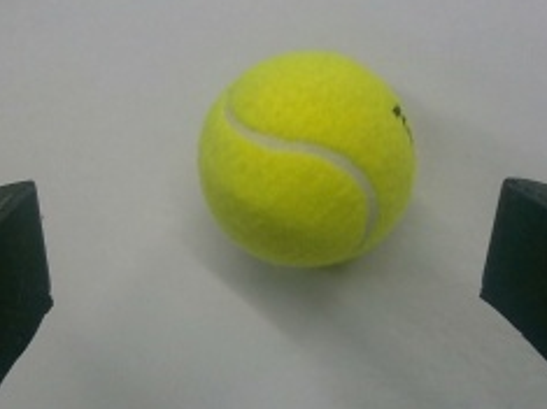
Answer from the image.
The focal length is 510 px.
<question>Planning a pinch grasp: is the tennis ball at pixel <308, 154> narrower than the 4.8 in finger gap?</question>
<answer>yes</answer>
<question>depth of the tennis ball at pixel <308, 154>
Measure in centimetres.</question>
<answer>Around 12.6 cm.</answer>
